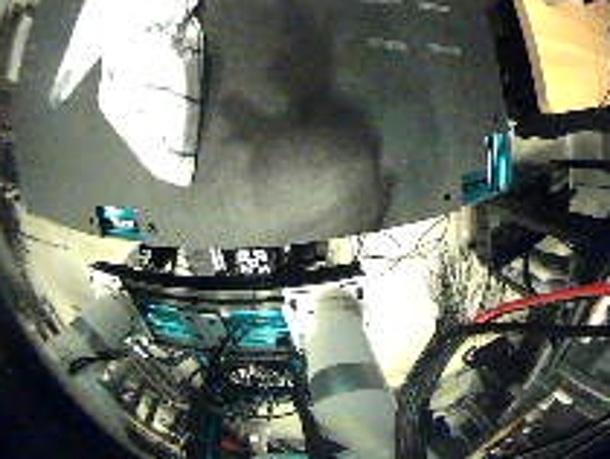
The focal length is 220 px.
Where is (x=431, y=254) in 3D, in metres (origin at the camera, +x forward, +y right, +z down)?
(1.192, 0.707, 0.193)

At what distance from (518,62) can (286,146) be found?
2.960ft

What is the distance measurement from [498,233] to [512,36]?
3.588 feet

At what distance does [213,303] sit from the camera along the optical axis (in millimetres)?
395

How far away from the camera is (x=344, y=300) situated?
37.3cm

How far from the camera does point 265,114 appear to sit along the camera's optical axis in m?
0.208

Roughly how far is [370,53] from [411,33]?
0.205 feet

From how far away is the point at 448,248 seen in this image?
121.0 centimetres

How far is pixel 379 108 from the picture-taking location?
197 millimetres

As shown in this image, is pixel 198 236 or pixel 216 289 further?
pixel 216 289

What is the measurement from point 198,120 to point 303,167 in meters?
0.125

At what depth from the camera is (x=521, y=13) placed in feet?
0.396

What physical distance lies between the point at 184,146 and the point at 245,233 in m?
0.111

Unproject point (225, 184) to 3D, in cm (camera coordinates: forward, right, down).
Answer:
(23.9, -8.7, -4.3)

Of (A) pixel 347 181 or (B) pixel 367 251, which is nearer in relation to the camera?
(A) pixel 347 181

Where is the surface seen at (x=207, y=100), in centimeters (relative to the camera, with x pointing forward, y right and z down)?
(20.6, -11.4, -12.5)

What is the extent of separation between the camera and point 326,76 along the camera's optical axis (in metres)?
0.188

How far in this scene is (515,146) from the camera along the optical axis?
936 mm

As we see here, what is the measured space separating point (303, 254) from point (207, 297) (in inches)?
18.08

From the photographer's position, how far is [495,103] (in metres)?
0.180
